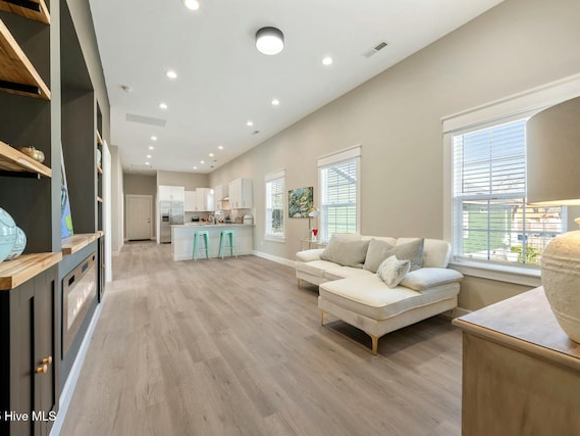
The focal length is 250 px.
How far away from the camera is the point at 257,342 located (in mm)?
2394

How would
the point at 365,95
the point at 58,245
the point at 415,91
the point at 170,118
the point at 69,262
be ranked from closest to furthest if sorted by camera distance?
the point at 58,245 → the point at 69,262 → the point at 415,91 → the point at 365,95 → the point at 170,118

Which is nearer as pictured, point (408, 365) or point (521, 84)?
point (408, 365)

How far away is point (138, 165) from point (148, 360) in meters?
9.74

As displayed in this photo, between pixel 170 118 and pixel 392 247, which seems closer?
pixel 392 247

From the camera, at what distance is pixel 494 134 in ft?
8.58

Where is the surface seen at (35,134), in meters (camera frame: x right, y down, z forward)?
(-1.30, -0.43, 1.29)

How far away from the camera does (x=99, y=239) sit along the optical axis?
10.4 feet

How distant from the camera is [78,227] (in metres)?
2.67

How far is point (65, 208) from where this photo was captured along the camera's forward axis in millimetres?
2200

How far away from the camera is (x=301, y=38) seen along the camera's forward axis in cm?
293

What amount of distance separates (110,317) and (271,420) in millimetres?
2496

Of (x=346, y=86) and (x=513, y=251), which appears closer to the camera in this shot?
(x=513, y=251)

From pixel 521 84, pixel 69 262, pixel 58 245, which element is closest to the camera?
pixel 58 245

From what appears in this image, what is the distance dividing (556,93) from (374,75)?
7.00 feet

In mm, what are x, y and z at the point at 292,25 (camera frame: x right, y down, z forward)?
(21, -2078, 2731)

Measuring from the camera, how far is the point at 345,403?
1.61 meters

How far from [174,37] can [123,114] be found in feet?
9.67

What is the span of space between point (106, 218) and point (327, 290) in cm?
361

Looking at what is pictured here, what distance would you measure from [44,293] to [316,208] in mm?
4142

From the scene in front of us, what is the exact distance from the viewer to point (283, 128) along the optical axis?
19.7 ft

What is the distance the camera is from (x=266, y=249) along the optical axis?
6.89m

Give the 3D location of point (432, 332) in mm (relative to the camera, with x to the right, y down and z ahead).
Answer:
(1450, 1162, 2577)
